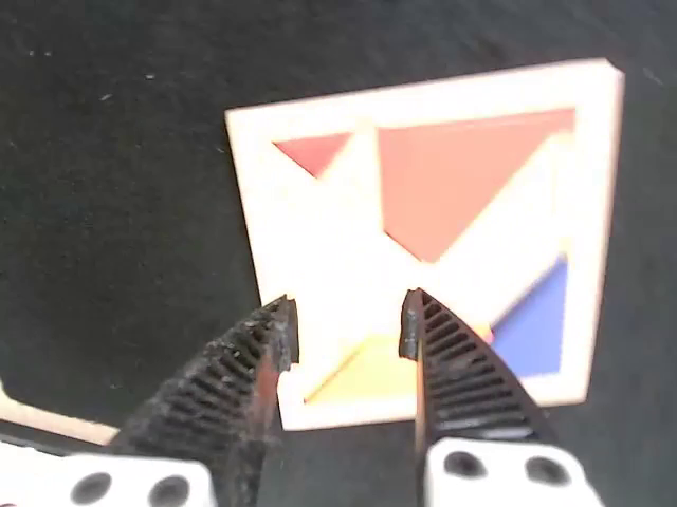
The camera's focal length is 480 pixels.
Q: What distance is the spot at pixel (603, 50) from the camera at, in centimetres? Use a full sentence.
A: The range from the camera to the spot at pixel (603, 50) is 15.3 centimetres.
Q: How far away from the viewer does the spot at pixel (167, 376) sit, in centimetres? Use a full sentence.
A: In this image, the depth of the spot at pixel (167, 376) is roughly 18.5 centimetres.
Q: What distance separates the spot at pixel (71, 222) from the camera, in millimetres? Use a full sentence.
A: The distance between the lens and the spot at pixel (71, 222) is 159 millimetres.
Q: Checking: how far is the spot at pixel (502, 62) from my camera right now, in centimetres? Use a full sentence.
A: From the lens, the spot at pixel (502, 62) is about 15.2 centimetres away.
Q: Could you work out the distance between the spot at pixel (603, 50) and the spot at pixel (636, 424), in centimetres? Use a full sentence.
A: A straight line from the spot at pixel (603, 50) to the spot at pixel (636, 424) would be 16.1 centimetres long.
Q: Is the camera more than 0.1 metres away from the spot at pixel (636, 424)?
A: Yes.
